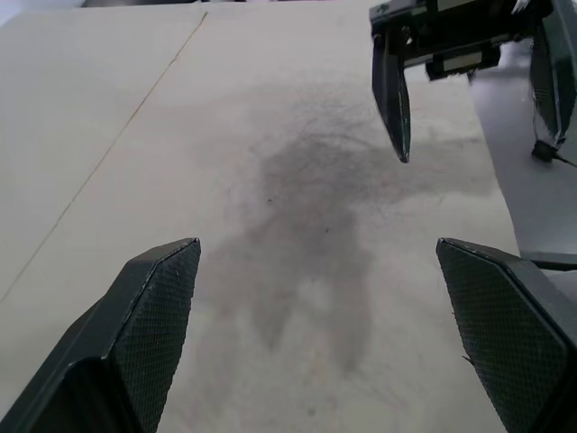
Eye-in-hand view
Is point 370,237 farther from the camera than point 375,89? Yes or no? Yes
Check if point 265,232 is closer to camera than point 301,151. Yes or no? Yes
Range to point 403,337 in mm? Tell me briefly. 222 mm, roughly.
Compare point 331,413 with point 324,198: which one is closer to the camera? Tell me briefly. Point 331,413 is closer to the camera.
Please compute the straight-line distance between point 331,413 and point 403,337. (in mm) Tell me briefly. roughly 63 mm
